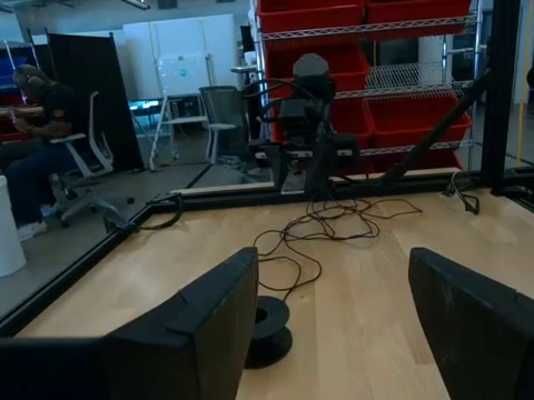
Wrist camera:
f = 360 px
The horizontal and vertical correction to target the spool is 0.045 metres to the left and 0.190 metres down.
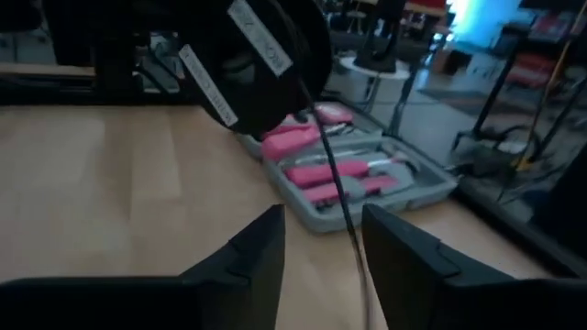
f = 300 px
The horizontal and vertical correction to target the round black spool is 0.025 metres to the left and 0.038 metres up.
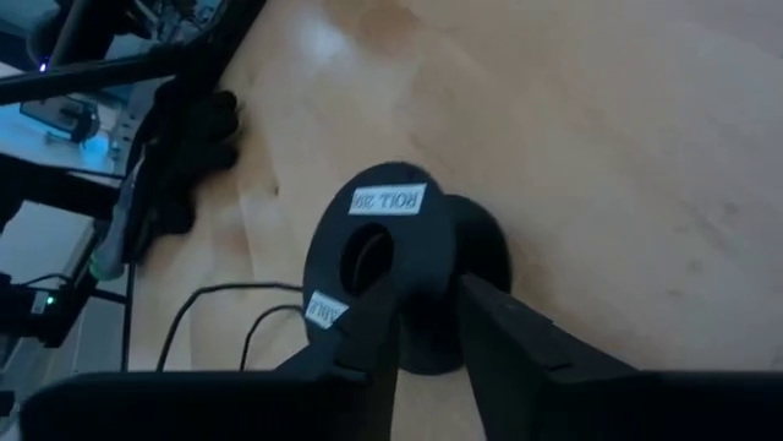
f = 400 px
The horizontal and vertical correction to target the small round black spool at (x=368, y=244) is 0.019 metres to the left and 0.003 metres up.
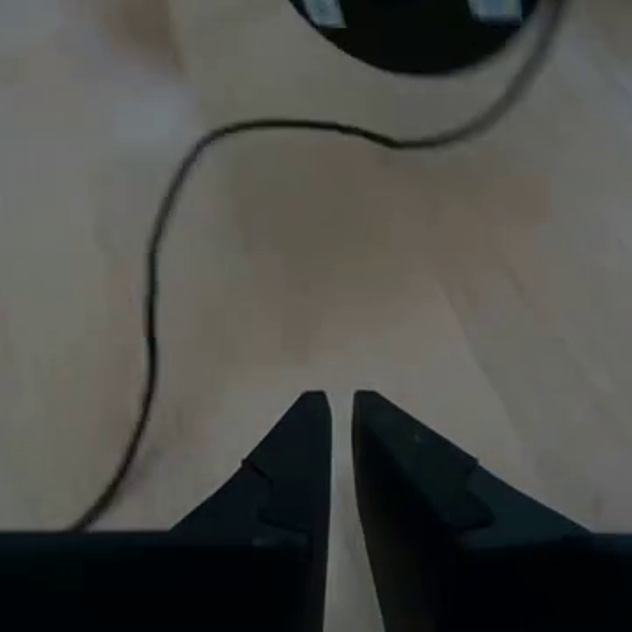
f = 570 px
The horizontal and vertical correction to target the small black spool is 0.030 metres to the right and 0.077 metres up.
